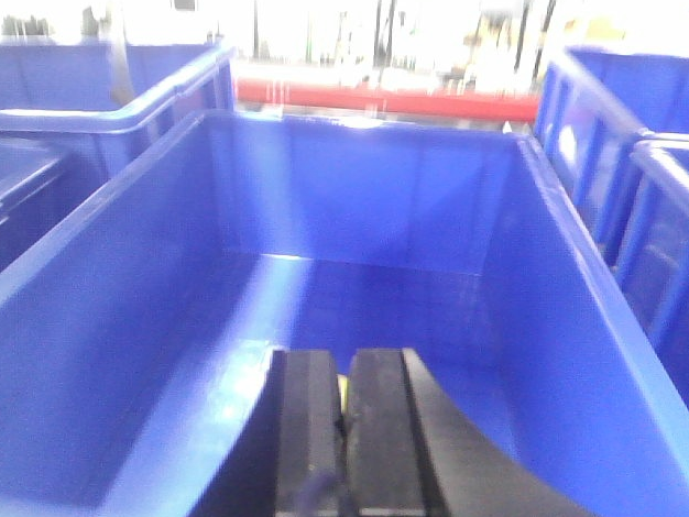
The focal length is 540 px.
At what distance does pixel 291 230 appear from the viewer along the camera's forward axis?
2.103ft

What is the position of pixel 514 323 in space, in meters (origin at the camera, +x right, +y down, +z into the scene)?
(0.150, 0.058, 0.487)

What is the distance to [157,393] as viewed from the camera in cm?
46.4

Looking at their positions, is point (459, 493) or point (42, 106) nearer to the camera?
point (459, 493)

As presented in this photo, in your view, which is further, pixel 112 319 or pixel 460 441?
pixel 112 319

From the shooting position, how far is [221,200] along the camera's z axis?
62.8 cm

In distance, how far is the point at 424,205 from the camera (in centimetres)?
60.4

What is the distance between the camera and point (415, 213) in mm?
610

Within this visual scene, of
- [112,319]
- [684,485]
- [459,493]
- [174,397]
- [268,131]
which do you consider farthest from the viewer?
[268,131]

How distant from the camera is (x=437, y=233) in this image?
0.62m

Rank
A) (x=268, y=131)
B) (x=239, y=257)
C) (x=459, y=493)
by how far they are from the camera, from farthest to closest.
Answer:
(x=239, y=257) > (x=268, y=131) > (x=459, y=493)

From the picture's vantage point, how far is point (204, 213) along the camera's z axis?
1.939 ft

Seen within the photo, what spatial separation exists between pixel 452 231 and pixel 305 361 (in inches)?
20.69

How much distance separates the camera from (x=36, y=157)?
0.48 metres

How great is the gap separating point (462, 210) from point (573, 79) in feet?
1.05

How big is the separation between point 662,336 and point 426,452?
47.4cm

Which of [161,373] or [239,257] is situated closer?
[161,373]

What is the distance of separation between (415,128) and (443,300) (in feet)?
0.62

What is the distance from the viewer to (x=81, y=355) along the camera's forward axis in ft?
1.24

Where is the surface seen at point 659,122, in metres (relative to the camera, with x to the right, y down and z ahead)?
(0.535, -0.231, 0.927)

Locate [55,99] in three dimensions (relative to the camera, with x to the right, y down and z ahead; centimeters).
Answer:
(-43.9, -24.2, 82.8)

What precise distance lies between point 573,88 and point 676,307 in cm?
41.9

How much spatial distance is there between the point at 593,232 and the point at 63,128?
564mm
